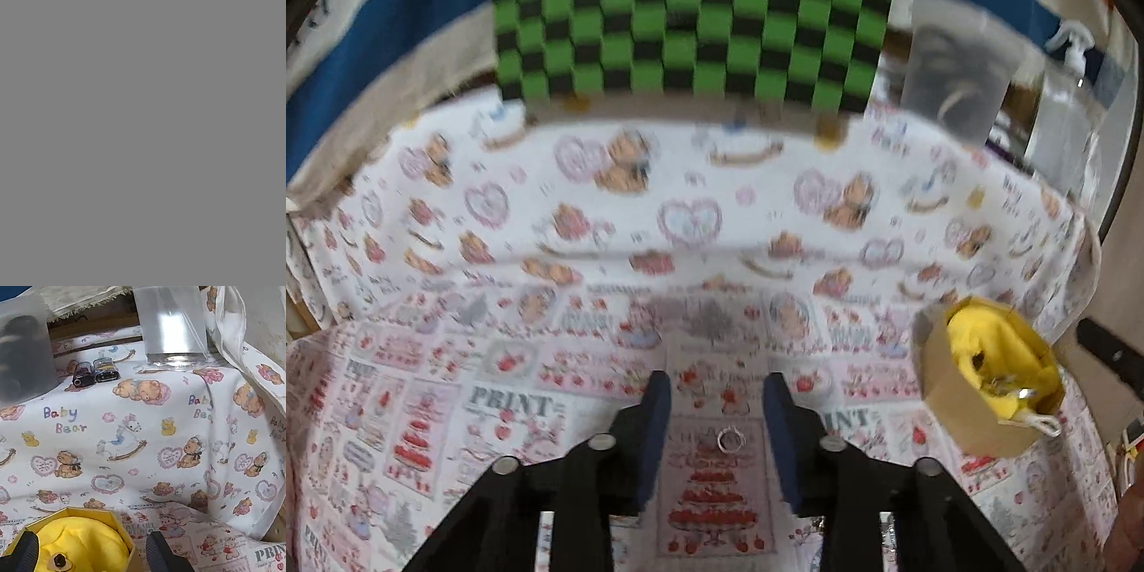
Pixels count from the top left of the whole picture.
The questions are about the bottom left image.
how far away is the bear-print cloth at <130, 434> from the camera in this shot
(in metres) Approximately 0.211 m
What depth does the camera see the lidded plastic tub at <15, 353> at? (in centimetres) Approximately 18.4 cm
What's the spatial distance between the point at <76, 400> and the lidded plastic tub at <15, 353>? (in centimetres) Approximately 7.8 cm
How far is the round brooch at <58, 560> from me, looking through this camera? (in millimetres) Approximately 170 mm
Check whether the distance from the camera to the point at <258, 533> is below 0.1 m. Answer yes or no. No
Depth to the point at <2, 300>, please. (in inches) Approximately 8.7 in
